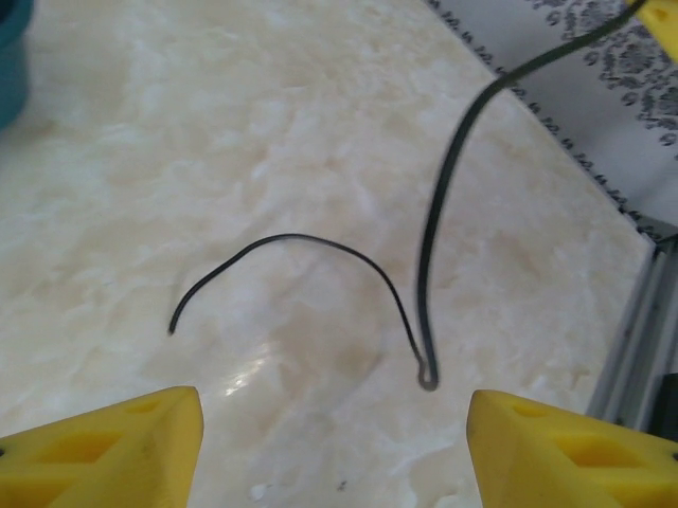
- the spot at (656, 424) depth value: 0.319 m.
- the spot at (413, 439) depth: 0.236 m.
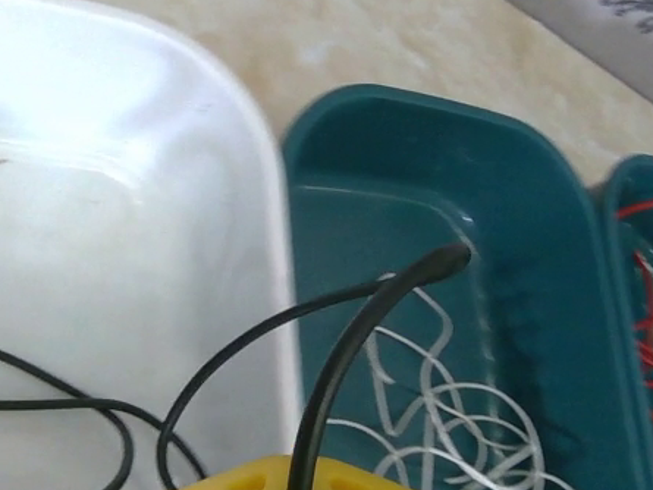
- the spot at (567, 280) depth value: 0.272 m.
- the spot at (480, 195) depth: 0.295 m.
